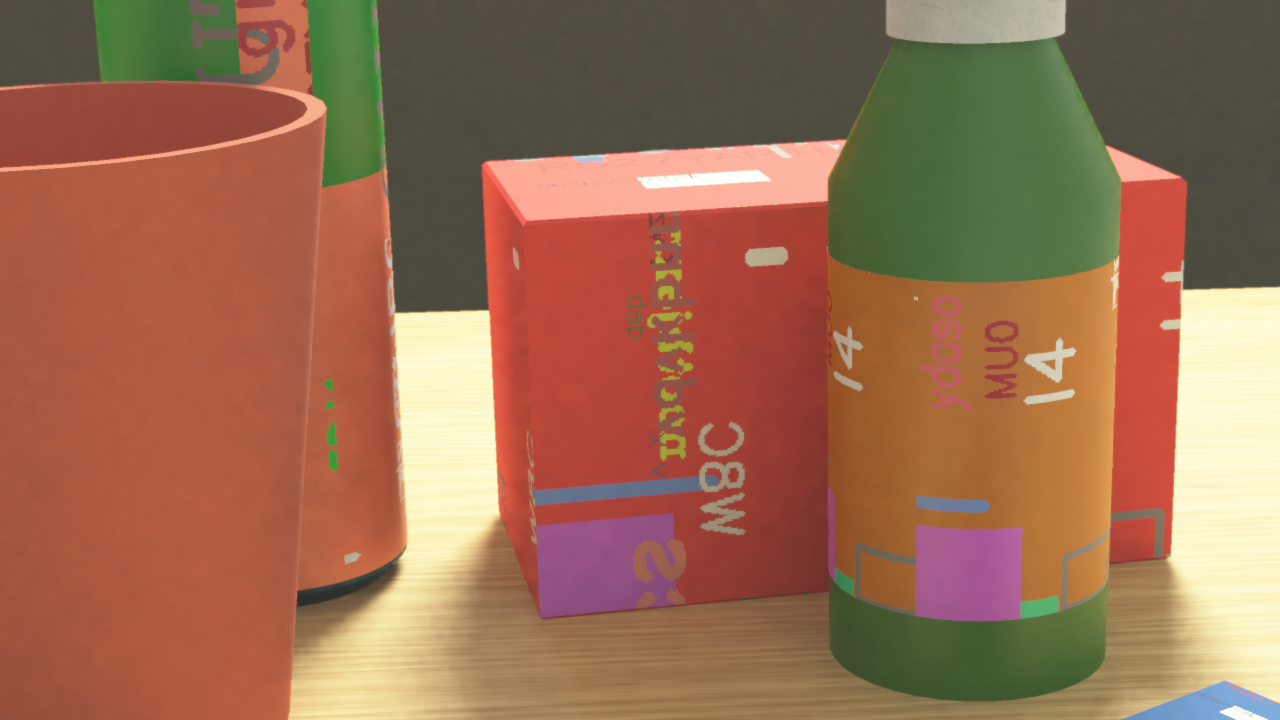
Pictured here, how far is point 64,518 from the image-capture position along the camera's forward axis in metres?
0.325

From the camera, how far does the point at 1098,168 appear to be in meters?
0.360

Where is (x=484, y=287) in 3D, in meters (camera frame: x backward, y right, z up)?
(-0.871, -0.063, 0.029)

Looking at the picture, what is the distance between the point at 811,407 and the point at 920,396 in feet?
0.174

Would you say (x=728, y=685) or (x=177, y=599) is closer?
(x=177, y=599)

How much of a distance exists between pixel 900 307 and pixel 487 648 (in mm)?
104

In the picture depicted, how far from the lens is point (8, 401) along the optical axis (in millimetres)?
317

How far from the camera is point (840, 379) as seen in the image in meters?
0.376

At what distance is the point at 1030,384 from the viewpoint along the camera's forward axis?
359 millimetres

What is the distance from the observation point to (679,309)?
0.403 meters

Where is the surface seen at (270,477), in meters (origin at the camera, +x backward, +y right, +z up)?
(-0.346, -0.059, -0.019)

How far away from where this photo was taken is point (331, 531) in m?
0.420

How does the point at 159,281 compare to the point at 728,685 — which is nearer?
the point at 159,281

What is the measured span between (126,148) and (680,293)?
10.4 cm

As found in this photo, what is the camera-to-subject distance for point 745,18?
0.843 meters

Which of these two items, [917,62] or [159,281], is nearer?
[159,281]
